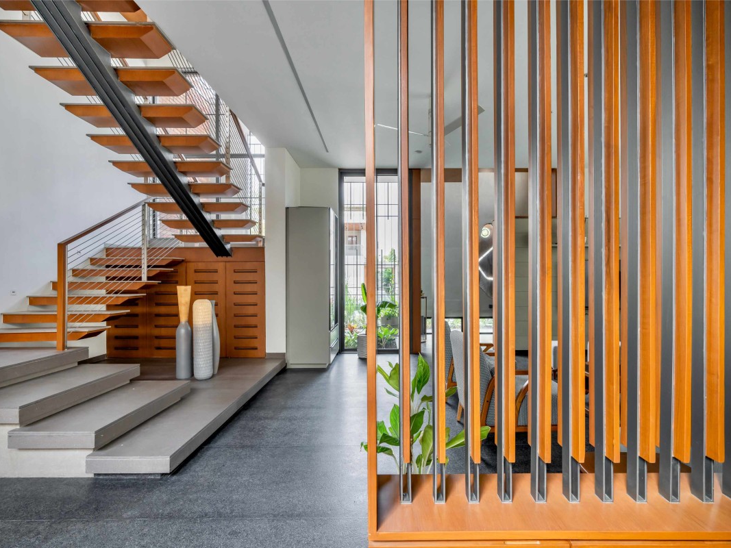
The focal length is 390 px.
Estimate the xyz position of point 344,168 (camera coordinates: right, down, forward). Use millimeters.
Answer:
(-333, -1738, 6471)

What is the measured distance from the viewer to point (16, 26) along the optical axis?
2.88m

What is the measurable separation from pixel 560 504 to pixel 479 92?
137 inches

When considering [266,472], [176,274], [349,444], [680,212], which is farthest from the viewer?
[176,274]

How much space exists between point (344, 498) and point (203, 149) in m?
3.31

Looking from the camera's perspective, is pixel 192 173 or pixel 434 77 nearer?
pixel 434 77

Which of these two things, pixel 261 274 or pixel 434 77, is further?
pixel 261 274

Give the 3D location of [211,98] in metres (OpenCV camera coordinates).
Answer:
(-2.17, -2.48, 5.62)

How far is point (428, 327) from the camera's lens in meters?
7.10

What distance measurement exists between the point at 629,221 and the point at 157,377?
15.0 ft

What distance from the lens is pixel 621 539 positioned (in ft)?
3.41

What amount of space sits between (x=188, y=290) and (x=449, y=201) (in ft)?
13.2

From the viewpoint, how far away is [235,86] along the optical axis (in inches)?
146

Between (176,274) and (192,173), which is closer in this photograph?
(192,173)

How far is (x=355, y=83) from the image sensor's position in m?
3.57

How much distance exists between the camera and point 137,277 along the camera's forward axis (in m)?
5.08

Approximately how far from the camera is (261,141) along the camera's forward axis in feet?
17.3

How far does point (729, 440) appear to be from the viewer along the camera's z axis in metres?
1.13

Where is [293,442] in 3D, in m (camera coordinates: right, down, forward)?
(-0.55, 1.31, 3.06)

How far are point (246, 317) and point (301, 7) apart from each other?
13.4 ft

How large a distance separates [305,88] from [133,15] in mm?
1495

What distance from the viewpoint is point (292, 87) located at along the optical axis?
368cm

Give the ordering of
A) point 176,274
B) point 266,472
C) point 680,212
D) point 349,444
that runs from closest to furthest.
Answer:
point 680,212 → point 266,472 → point 349,444 → point 176,274
